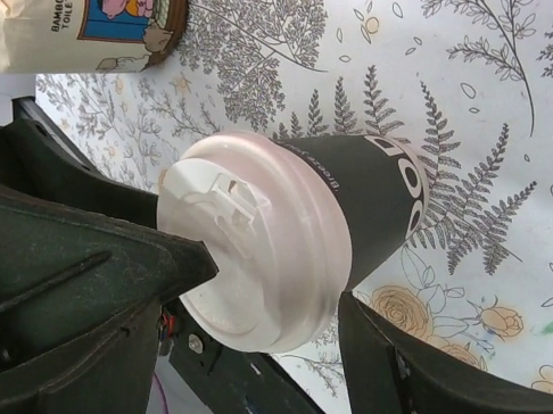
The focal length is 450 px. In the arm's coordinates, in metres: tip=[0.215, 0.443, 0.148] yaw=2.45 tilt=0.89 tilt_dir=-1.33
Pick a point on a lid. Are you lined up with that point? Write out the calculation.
Lid: pixel (258, 238)
Going straight down, the gripper lands at: (258, 300)
Gap right in the image ≈ 0.000 m
Gap up in the image ≈ 0.023 m
Image right, in the arm's axes = (cos(yaw), sin(yaw)) = (cos(2.45), sin(2.45)) = (-0.770, 0.638)
Image up, in the arm's axes = (-sin(yaw), cos(yaw)) = (-0.638, -0.770)
Move = gap right · image right + gap up · image up = 0.000 · (-0.770, 0.638) + 0.023 · (-0.638, -0.770) = (-0.015, -0.018) m
Target = tip + move = (0.215, 0.443) + (-0.015, -0.018) = (0.200, 0.425) m
Distance to move = √((-0.015)² + (-0.018)²) = 0.023 m
Lined up (within 0.02 m)? 0.023 ≥ 0.02, so no
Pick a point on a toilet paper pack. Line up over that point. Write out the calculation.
Toilet paper pack: pixel (58, 16)
Going straight down, the gripper lands at: (258, 300)
Gap right in the image ≈ -0.177 m
Gap up in the image ≈ 0.100 m
Image right, in the arm's axes = (cos(yaw), sin(yaw)) = (cos(2.45), sin(2.45)) = (-0.770, 0.638)
Image up, in the arm's axes = (-sin(yaw), cos(yaw)) = (-0.638, -0.770)
Move = gap right · image right + gap up · image up = -0.177 · (-0.770, 0.638) + 0.100 · (-0.638, -0.770) = (0.072, -0.190) m
Target = tip + move = (0.215, 0.443) + (0.072, -0.190) = (0.287, 0.253) m
Distance to move = √(0.072² + (-0.190)²) = 0.203 m
Lined up already (within 0.02 m)? 0.203 ≥ 0.02, so no
